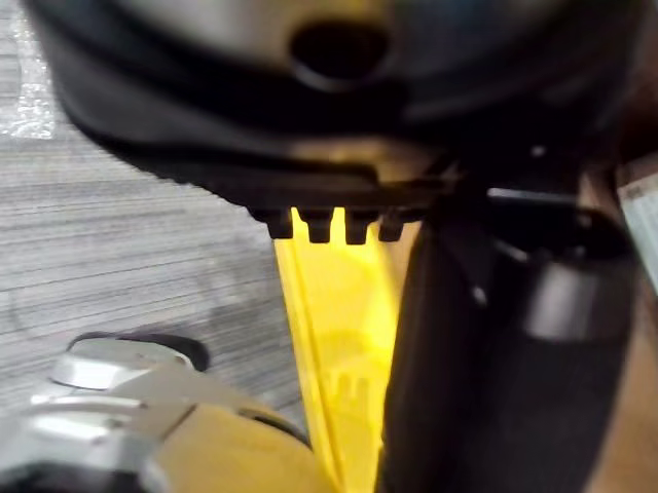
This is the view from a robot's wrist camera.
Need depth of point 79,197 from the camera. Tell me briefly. Roughly 21.4 inches from the viewpoint.
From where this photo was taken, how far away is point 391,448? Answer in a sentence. I'd say 2.7 inches.
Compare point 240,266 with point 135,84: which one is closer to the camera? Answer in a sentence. Point 135,84 is nearer.
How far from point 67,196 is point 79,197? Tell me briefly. Roughly 0.7 inches.
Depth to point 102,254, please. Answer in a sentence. The camera is 21.3 inches from point 102,254.
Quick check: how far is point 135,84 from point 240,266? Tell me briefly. Just about 23.7 inches.
